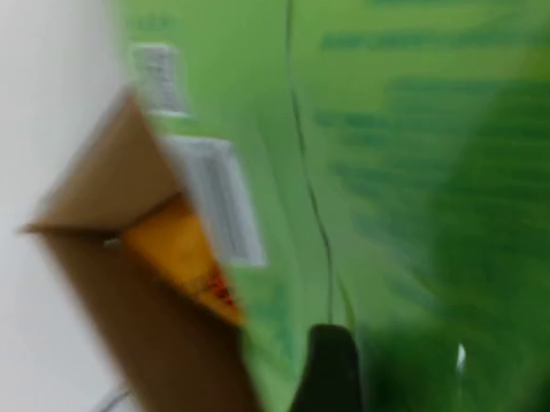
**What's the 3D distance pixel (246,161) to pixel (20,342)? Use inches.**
My estimate is 11.1in.

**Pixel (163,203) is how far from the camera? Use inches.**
Roughly 10.5in.

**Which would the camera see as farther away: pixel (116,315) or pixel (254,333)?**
It would be pixel (116,315).

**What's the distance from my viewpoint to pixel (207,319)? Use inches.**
Roughly 10.1in from the viewpoint.

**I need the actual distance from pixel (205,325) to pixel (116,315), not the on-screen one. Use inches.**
That's roughly 1.5in.

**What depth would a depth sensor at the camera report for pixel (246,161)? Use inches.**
5.6in, roughly.

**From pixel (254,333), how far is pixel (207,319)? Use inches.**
That's roughly 3.5in.

